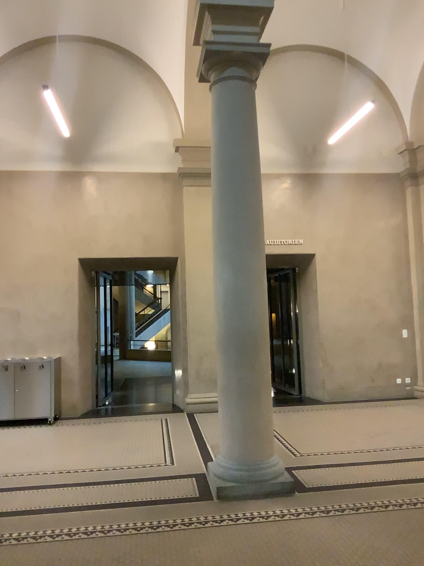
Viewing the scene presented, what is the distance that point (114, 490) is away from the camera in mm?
4242

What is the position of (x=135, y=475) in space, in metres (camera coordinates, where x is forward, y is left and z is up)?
(4.61, 0.75, -1.95)

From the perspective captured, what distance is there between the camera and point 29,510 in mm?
3807

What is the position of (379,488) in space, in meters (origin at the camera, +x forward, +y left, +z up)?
(4.16, -1.50, -1.88)

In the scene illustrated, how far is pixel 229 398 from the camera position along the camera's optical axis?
14.5 feet

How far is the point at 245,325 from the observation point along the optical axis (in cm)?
438

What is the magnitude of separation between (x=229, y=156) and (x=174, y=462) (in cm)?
322

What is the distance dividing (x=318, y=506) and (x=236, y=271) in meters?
2.11

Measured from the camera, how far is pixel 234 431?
4.36 m

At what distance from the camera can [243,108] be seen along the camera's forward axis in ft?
15.2

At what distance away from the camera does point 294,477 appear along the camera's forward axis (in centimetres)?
448

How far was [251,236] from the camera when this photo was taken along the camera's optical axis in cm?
447

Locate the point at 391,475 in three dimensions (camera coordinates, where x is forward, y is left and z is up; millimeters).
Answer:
(4453, -1708, -1884)

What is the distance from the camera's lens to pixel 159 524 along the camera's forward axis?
361cm
